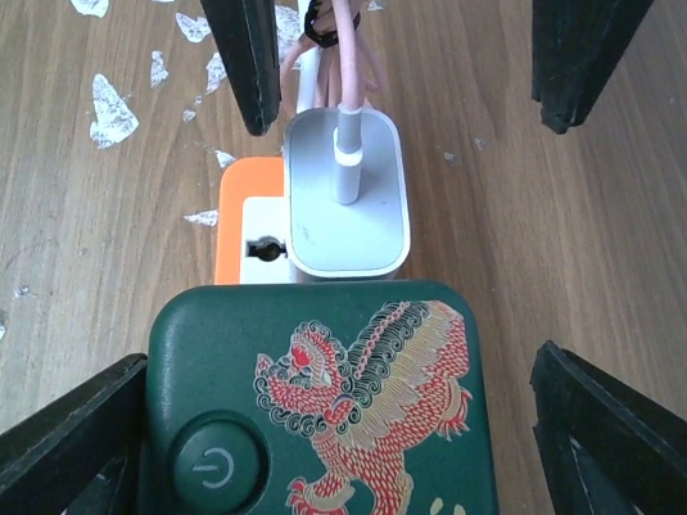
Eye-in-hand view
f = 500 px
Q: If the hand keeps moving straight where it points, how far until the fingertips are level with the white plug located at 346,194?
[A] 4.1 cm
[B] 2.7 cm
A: B
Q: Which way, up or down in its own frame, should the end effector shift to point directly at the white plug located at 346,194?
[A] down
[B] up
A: B
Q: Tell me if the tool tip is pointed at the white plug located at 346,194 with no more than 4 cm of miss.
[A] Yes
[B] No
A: A
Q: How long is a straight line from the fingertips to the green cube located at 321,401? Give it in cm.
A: 1.7 cm
